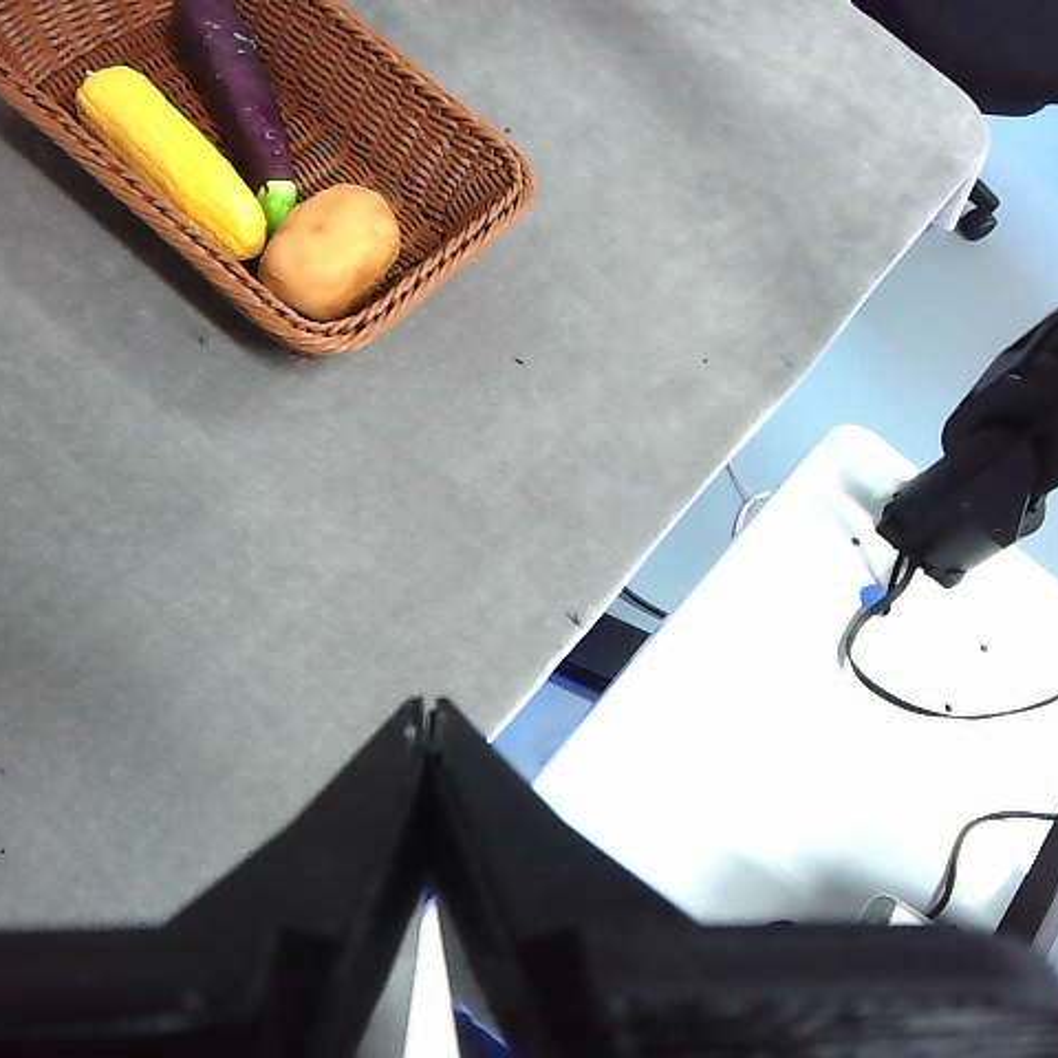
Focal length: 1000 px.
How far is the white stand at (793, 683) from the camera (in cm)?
51.8
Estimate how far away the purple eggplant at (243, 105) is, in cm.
59.4
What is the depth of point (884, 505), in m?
0.609
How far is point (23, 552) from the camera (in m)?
0.465
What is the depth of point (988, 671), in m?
0.576
